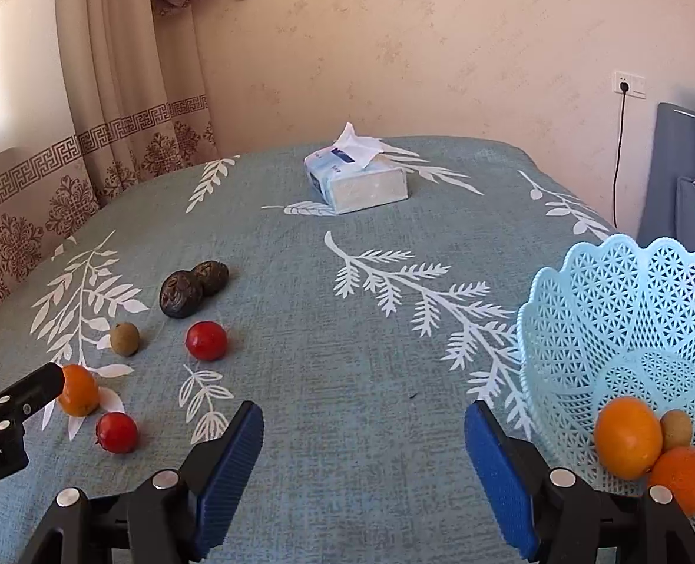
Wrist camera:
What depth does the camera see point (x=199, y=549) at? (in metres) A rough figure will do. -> 0.06 m.
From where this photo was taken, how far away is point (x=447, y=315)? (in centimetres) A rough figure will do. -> 25 cm.
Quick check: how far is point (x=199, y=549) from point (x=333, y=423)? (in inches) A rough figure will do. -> 5 in.
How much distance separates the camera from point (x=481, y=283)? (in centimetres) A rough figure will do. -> 28 cm.
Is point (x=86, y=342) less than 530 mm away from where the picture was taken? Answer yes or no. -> Yes.
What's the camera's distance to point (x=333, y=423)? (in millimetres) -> 190 mm.
